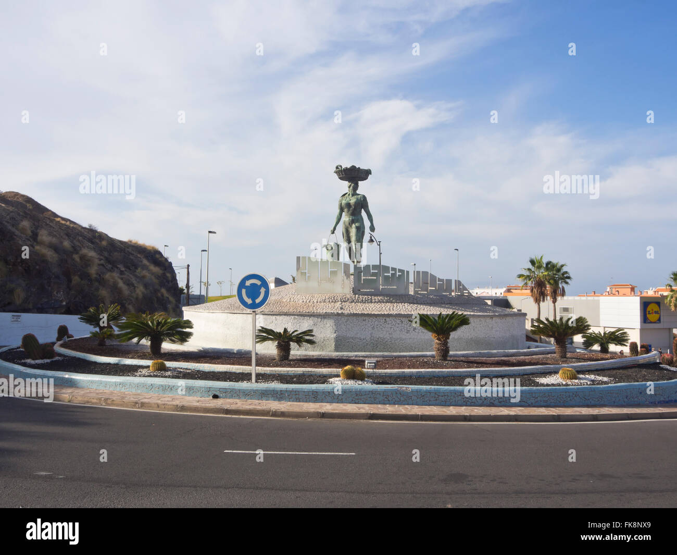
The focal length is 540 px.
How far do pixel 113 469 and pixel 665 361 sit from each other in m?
18.2

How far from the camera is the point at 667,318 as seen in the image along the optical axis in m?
51.5

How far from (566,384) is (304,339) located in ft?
24.5

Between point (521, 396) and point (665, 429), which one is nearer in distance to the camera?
point (665, 429)

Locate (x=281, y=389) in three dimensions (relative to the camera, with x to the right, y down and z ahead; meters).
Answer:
(-1.31, 2.60, 12.42)

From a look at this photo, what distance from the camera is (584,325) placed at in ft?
62.4

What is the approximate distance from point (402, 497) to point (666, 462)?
14.7 feet

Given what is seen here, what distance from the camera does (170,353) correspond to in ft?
60.6

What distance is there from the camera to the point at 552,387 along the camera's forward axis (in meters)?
12.8

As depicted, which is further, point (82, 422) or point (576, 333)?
point (576, 333)

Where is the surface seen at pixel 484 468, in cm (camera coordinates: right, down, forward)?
(205, 267, 750)

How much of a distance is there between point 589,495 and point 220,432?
600 centimetres

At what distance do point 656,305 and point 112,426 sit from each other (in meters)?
53.9

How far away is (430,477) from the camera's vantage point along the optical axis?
703cm

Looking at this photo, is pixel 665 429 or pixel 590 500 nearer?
pixel 590 500

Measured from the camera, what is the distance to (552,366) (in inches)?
617

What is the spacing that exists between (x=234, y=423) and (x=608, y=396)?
887 cm

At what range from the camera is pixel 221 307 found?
74.4 feet

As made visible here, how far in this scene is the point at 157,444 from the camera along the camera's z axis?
8555 mm

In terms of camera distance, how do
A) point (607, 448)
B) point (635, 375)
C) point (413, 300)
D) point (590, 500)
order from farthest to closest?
point (413, 300) > point (635, 375) > point (607, 448) > point (590, 500)

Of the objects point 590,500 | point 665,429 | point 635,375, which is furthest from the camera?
point 635,375

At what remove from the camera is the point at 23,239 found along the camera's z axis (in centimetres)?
4494

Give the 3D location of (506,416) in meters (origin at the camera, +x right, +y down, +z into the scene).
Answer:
(3.57, 2.94, 11.33)
